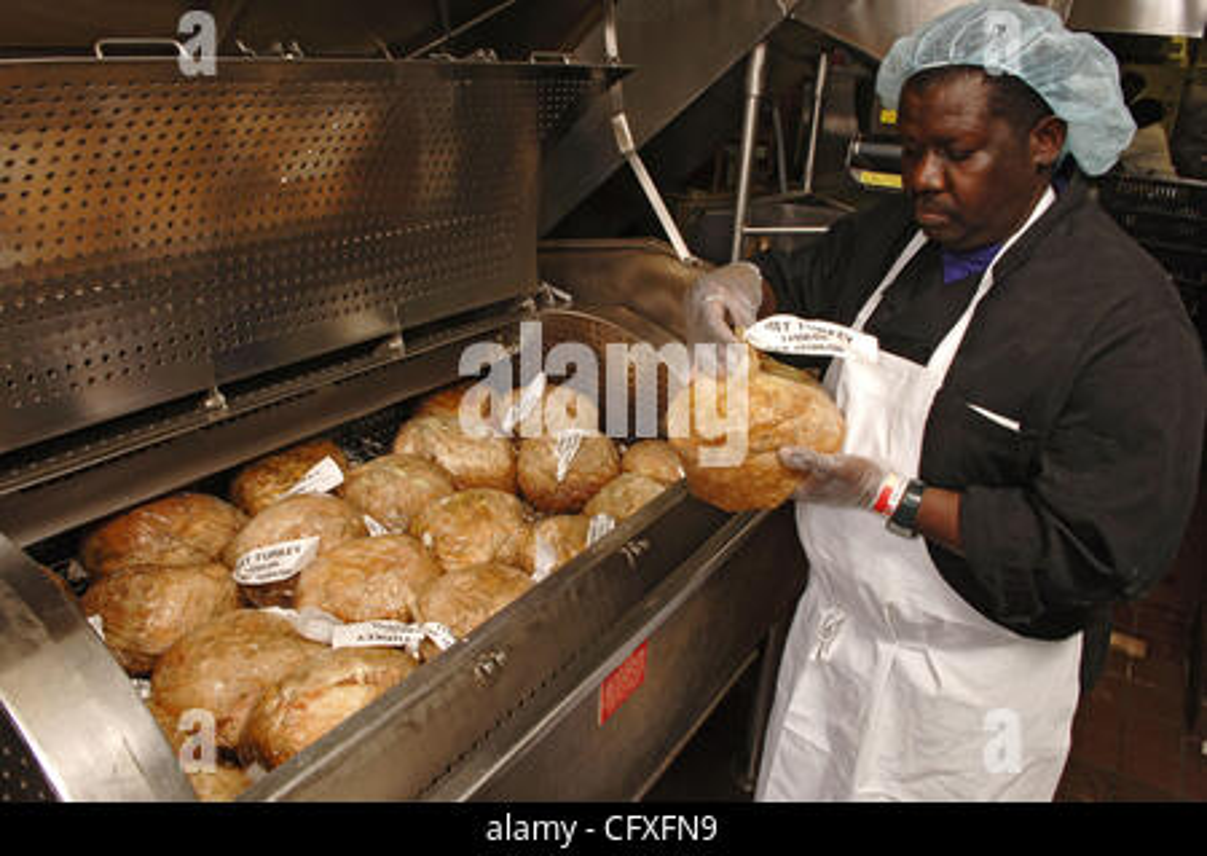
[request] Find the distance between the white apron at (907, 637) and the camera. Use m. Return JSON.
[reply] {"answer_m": 1.171}
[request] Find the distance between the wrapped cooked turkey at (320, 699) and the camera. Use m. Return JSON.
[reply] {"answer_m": 0.949}
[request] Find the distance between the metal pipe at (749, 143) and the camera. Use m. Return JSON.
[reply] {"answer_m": 1.769}
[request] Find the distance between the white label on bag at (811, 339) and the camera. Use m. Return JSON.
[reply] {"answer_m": 1.046}
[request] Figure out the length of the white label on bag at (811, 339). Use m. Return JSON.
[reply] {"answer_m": 0.140}
